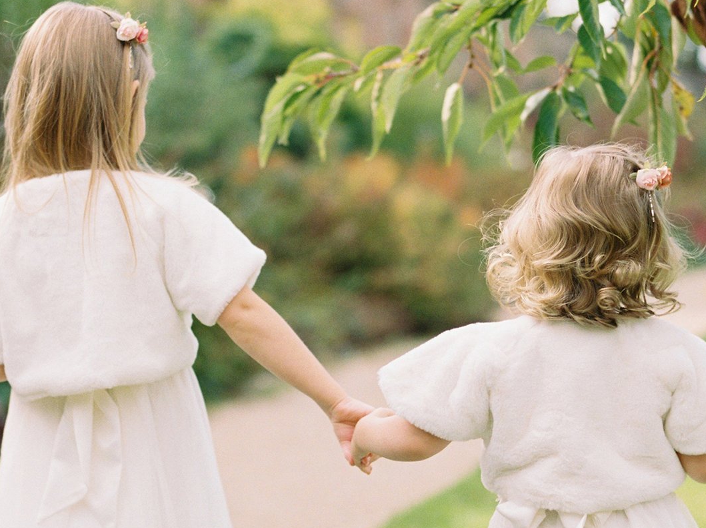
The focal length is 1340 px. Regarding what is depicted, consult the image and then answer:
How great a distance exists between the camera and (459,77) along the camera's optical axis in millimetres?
2857

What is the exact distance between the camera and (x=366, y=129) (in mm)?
11583

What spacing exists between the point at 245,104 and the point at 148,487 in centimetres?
620

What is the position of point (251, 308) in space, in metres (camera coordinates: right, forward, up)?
(-0.18, 2.34, -0.08)

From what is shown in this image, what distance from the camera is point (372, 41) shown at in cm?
1457

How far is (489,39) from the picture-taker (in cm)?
257

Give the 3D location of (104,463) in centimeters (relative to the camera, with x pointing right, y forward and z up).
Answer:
(-43, 234, -35)

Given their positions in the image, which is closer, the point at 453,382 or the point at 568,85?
the point at 453,382

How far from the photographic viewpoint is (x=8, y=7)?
8032 mm

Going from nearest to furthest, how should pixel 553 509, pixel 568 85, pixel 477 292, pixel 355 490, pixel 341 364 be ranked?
pixel 553 509, pixel 568 85, pixel 355 490, pixel 341 364, pixel 477 292

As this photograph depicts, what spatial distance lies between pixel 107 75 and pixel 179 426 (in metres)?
0.64

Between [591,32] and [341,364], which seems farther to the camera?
[341,364]

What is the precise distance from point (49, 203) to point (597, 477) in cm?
104

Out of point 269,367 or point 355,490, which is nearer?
point 269,367

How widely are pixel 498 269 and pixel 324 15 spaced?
997cm

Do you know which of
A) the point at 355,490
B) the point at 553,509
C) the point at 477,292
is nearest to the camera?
the point at 553,509

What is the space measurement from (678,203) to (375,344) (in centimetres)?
769

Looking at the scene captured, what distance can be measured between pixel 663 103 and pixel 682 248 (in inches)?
16.5

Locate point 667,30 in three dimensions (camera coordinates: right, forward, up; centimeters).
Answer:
(59, 250, 44)

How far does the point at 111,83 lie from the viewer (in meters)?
2.36

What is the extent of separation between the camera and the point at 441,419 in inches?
83.7

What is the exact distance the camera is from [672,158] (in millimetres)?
2540

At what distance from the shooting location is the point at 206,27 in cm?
1093
